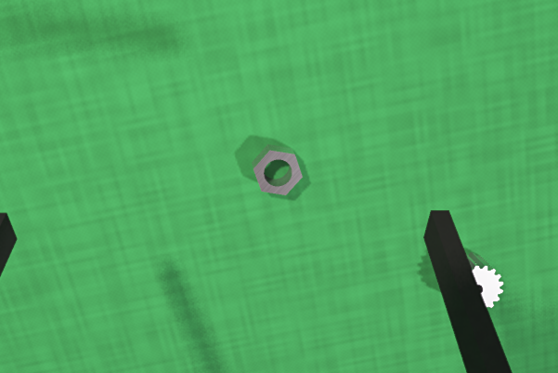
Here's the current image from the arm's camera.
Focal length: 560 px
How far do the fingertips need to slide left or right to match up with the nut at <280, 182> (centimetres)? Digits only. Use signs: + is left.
-2
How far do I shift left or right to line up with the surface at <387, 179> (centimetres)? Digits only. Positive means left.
-6
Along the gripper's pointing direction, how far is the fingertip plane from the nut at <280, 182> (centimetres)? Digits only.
6
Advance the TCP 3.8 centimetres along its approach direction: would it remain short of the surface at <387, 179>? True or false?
True.
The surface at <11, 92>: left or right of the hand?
left
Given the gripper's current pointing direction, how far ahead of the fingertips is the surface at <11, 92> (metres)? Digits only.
0.07
